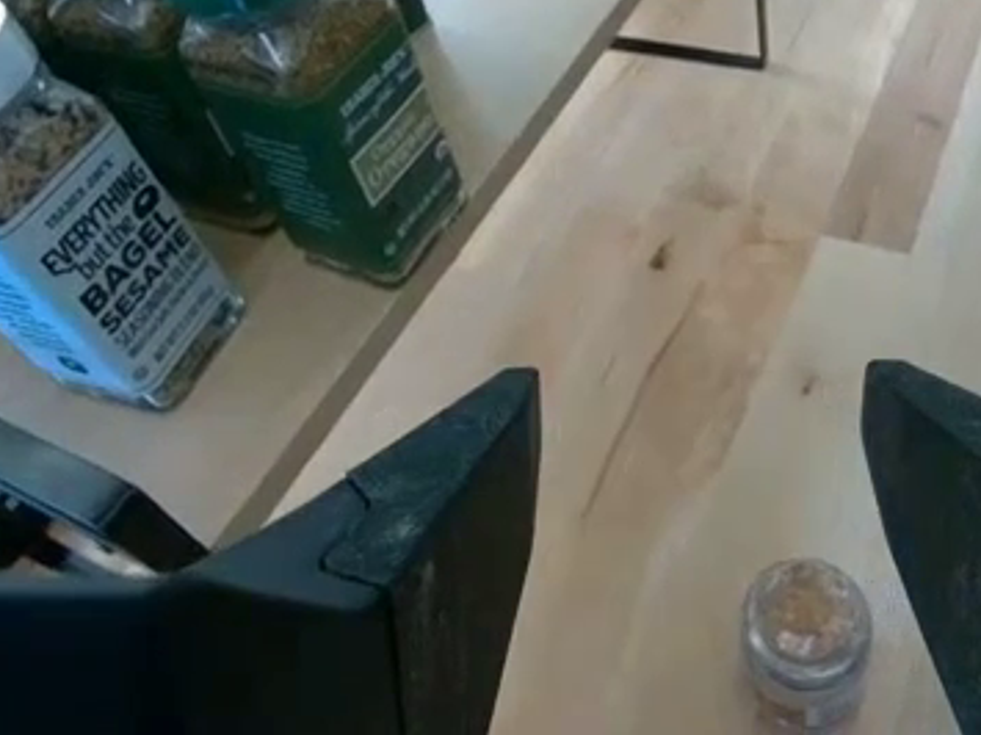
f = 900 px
Advance the TCP 3.7 centimeters along its approach direction: would it remain short of the white-lidded jar at (x=6, y=175)? Answer: yes
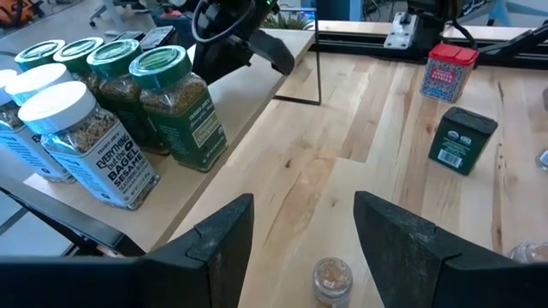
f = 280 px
Advance the TCP 20 centimeters along its approach direction: would it remain short of the small cork-topped jar at (x=331, y=281)? Answer: no
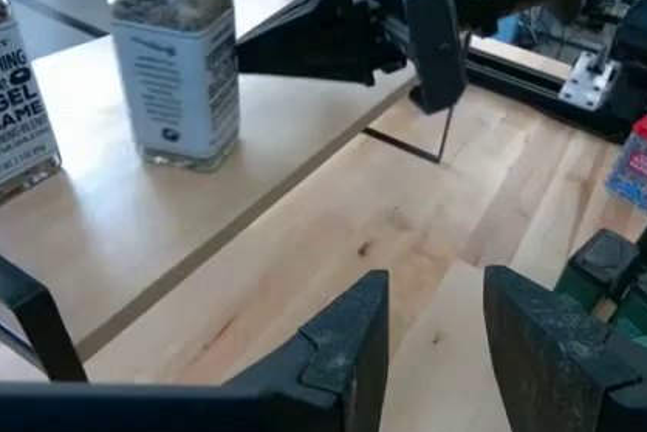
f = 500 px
Advance the TCP 5 centimeters along its approach direction: would it remain short of the small white-lidded spice jar at (x=171, y=2)? Answer: yes
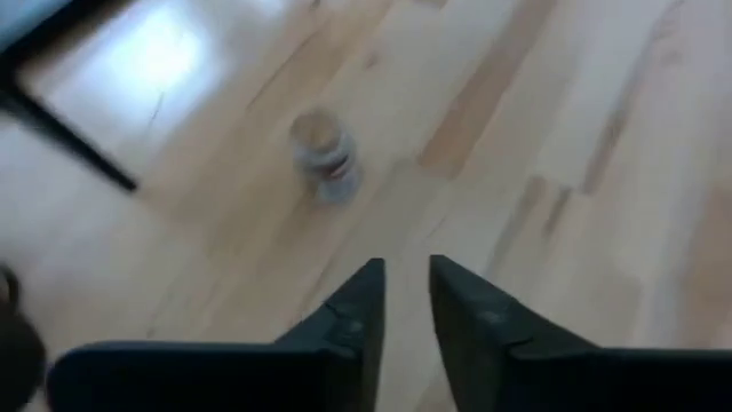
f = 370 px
Advance the TCP 16 centimeters along its approach direction: would it remain short of the small cork-topped jar? Answer: no
